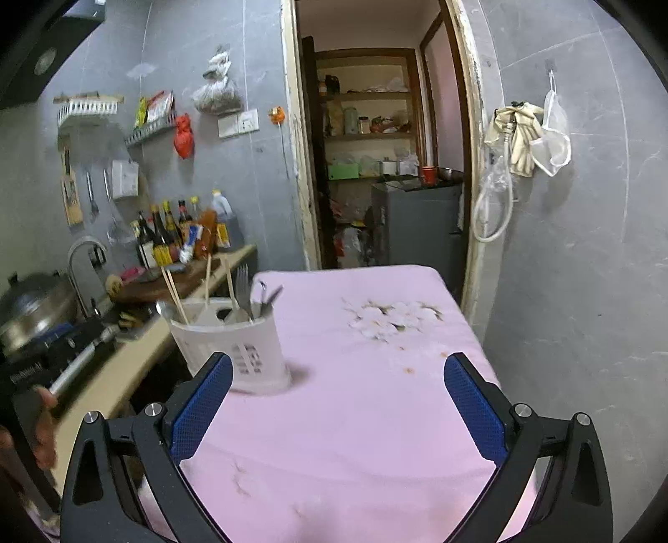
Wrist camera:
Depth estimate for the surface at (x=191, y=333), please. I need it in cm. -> That's 30.5 centimetres.
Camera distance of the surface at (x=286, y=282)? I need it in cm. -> About 65.7 centimetres.
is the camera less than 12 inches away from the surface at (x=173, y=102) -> nope
